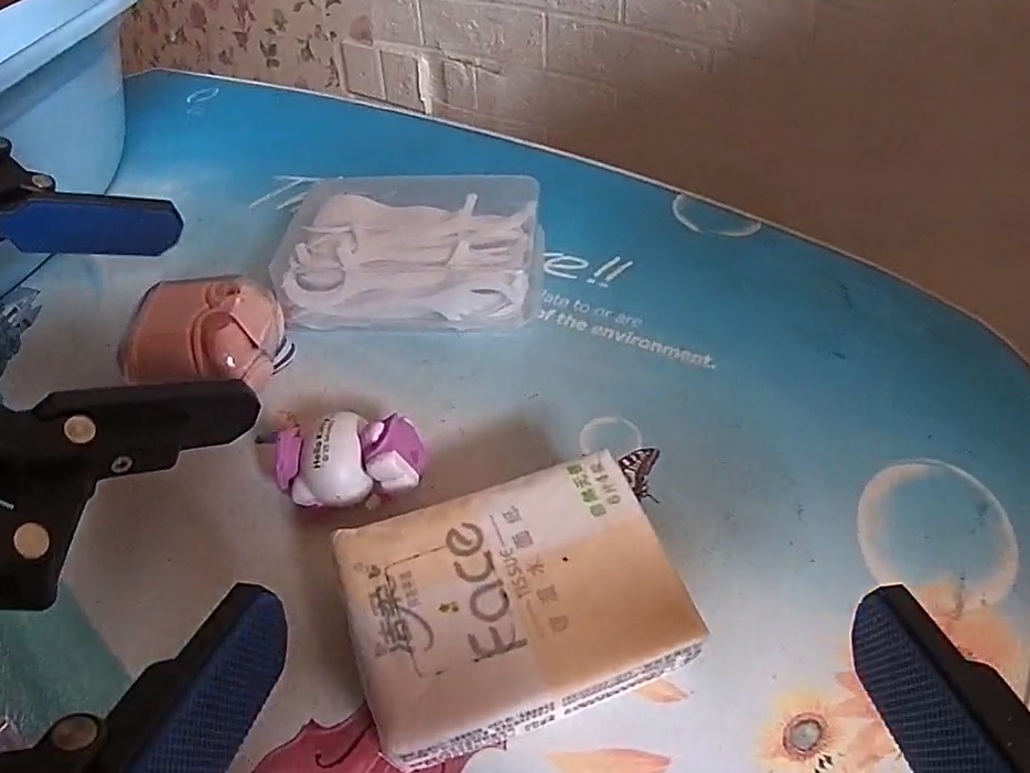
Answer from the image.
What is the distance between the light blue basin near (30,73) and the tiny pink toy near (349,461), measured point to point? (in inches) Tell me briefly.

Roughly 7.2 in.

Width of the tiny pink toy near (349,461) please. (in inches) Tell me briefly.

About 0.9 in across.

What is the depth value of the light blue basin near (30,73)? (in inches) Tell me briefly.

Estimated at 6.2 in.

